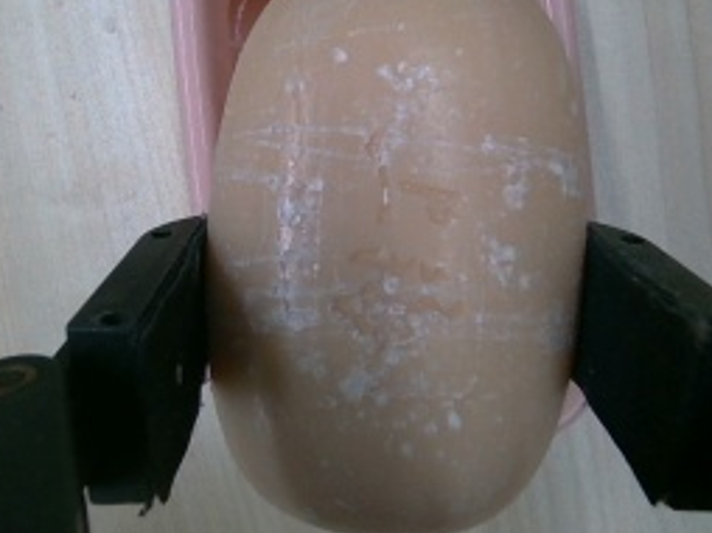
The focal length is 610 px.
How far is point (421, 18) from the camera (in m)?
0.077
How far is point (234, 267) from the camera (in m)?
0.080
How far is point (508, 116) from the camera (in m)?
0.076
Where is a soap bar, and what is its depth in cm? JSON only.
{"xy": [399, 206], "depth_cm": 7.4}
